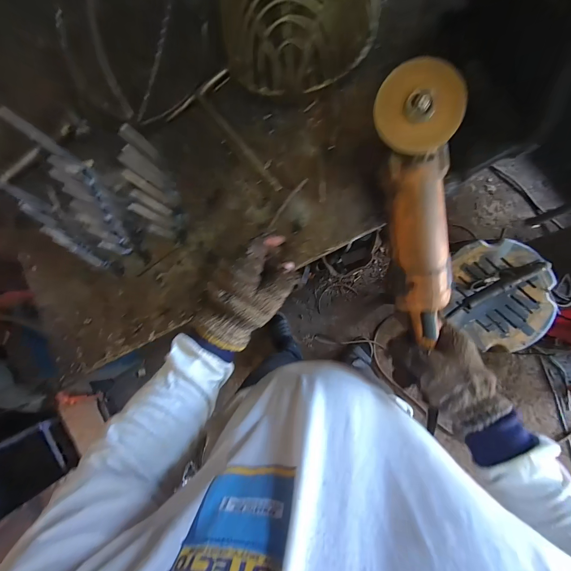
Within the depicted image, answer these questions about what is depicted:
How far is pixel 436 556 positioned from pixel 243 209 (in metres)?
0.43

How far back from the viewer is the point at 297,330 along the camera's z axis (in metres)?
1.30

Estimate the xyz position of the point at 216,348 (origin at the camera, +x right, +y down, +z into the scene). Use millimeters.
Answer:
(-86, 79, 355)

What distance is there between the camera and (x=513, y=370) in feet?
3.82

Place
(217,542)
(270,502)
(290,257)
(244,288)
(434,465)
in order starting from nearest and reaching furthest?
(217,542) < (270,502) < (434,465) < (244,288) < (290,257)

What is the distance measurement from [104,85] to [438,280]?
535 mm

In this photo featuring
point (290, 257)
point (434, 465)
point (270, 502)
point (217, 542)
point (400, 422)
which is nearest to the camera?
point (217, 542)

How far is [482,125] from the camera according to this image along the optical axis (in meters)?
0.35

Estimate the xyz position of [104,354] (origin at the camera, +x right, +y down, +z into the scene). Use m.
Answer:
(-0.285, 0.109, 0.452)

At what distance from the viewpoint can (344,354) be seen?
4.207 feet

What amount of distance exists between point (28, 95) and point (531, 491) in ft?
3.00

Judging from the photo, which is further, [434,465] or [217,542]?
[434,465]

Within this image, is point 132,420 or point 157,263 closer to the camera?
point 132,420

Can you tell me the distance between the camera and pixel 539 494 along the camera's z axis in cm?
27.4

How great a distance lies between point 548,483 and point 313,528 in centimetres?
26.5

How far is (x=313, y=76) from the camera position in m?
0.41

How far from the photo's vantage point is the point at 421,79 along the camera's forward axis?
273mm

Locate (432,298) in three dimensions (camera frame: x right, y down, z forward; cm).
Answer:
(16.7, 1.5, 32.6)

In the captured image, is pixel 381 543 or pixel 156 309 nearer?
pixel 381 543

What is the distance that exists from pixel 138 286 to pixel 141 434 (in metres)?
0.24

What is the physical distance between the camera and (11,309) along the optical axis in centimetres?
105.2

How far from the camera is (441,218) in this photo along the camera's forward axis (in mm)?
323

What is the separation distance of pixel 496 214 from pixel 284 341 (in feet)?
3.46
